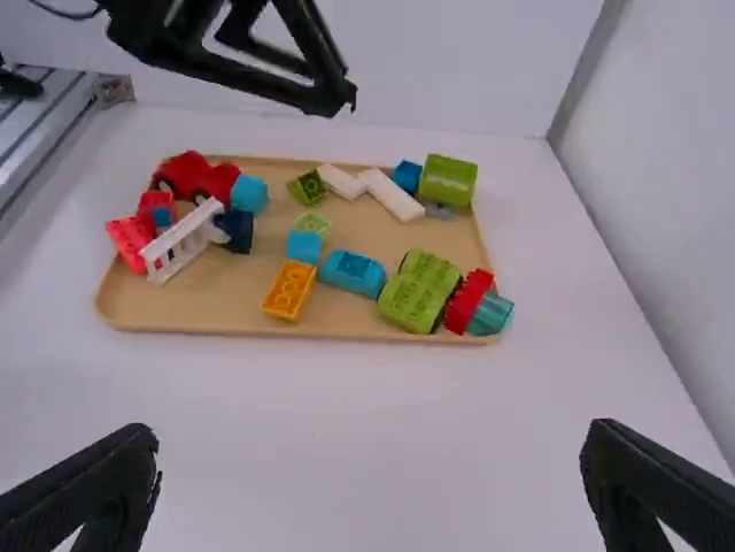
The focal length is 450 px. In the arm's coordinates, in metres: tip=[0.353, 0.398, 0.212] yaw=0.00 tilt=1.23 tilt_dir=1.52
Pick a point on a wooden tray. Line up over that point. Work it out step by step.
Wooden tray: pixel (380, 335)
Going straight down, the gripper lands: below the image
Error right in the image ~ 0.040 m
Error up in the image ~ 0.211 m
Image right, in the arm's axes = (cos(yaw), sin(yaw)) = (cos(0.00), sin(0.00)) = (1.000, 0.000)
Image up, in the arm's axes = (-sin(yaw), cos(yaw)) = (0.000, 1.000)
Move = error right * image right + error up * image up = 0.040 * (1.000, 0.000) + 0.211 * (0.000, 1.000) = (0.040, 0.211) m
Goal = tip + move = (0.353, 0.398) + (0.040, 0.211) = (0.393, 0.609) m
Distance to move = sqrt(0.040**2 + 0.211**2) = 0.215 m
Lined up to begin with (within 0.02 m)? 0.215 >= 0.02, so no
